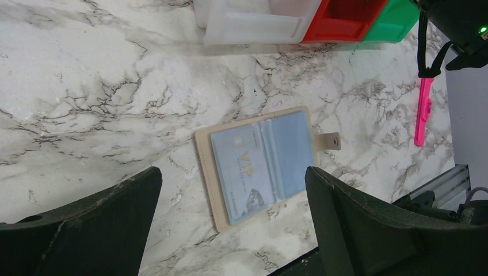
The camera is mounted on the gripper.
[request] Would the green bin near <397, 19> get closer to the centre if the camera's view shifted left?
[reply] no
[request] To spot the green bin near <397, 19> near the end of an edge-to-edge sweep of the photo, should the sweep begin at the right or left edge?
[reply] left
